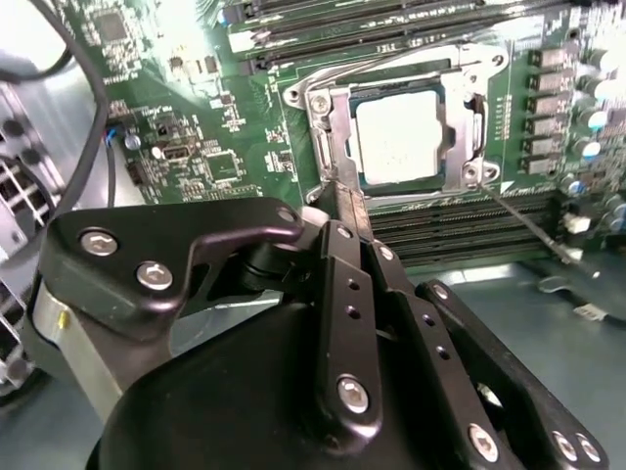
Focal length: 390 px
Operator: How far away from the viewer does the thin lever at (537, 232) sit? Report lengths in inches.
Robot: 8.5 in
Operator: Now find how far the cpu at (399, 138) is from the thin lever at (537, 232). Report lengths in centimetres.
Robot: 10.0 cm
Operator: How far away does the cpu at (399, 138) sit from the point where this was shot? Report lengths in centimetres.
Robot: 18.7 cm
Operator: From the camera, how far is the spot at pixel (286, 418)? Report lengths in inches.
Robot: 2.5 in
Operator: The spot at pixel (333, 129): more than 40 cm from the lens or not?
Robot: No
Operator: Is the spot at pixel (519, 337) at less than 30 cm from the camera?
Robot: Yes
